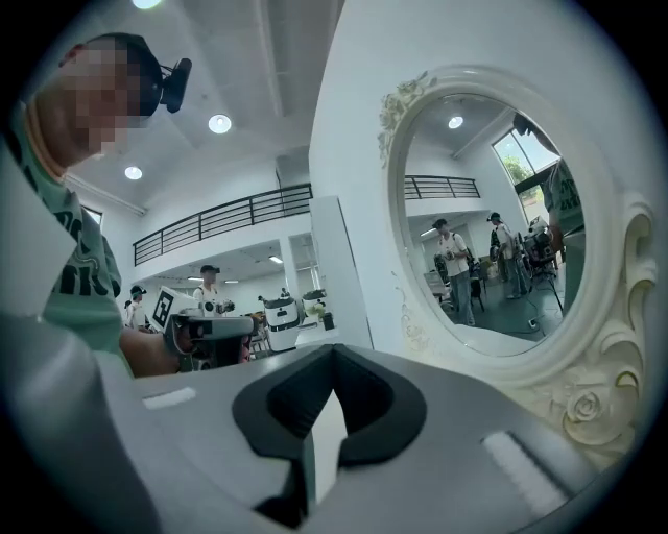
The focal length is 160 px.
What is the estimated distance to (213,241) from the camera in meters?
3.141

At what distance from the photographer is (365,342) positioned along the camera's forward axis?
1.185m

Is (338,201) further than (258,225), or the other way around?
(258,225)

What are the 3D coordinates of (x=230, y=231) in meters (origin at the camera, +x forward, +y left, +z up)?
(3.187, 2.391, 0.788)

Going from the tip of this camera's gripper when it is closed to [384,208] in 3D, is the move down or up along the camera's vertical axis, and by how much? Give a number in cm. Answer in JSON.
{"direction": "up", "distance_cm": 24.7}

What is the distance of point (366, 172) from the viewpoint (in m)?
0.571

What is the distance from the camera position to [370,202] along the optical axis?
2.079 feet

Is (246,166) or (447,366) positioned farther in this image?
(246,166)

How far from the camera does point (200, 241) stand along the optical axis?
3120mm

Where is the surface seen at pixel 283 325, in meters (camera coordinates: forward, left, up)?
(2.336, 0.808, -0.959)

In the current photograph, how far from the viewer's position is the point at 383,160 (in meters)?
0.410

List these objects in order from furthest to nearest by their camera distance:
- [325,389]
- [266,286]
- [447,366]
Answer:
[266,286]
[447,366]
[325,389]

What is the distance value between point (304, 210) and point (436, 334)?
353.7 centimetres

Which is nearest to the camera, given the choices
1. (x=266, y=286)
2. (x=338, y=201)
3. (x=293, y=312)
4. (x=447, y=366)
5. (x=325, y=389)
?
(x=325, y=389)

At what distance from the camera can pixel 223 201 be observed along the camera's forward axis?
330.3 centimetres

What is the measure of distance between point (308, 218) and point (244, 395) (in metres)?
3.467

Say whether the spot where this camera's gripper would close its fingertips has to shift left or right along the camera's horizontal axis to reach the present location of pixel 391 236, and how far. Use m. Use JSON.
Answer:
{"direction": "right", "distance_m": 0.197}

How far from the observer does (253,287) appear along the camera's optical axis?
451.5 centimetres

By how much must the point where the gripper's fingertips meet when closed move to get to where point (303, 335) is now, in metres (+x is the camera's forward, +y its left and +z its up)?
(1.254, 0.280, -0.590)

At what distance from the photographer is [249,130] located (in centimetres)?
326.5

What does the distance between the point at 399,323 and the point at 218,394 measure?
0.659m

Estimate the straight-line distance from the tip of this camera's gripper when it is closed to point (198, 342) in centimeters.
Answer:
20.1

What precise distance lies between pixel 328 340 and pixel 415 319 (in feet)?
2.875

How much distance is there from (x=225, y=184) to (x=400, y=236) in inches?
182.03

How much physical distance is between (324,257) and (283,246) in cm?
224.0

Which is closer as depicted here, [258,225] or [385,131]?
[385,131]

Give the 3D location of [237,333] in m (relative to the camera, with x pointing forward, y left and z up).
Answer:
(0.175, 0.125, -0.088)
